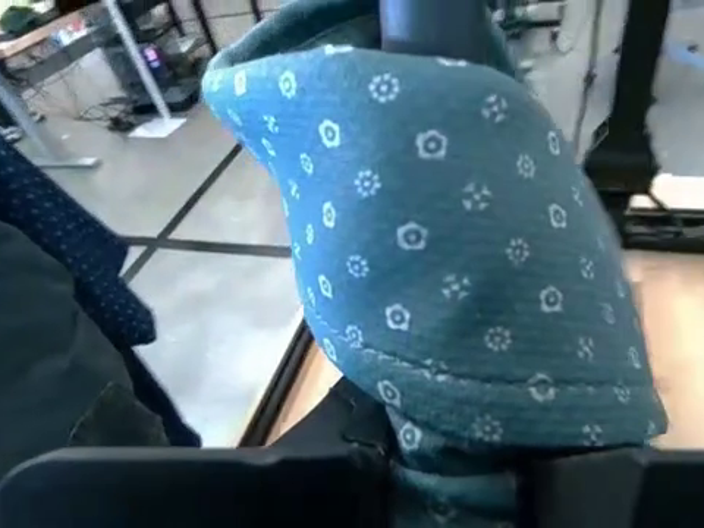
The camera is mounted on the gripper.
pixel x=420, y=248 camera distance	0.068 meters
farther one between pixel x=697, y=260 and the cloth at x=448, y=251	pixel x=697, y=260
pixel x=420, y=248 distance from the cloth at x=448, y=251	0.004 meters
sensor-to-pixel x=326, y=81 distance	0.070 meters
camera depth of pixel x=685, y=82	2.327 meters
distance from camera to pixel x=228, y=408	1.571 meters
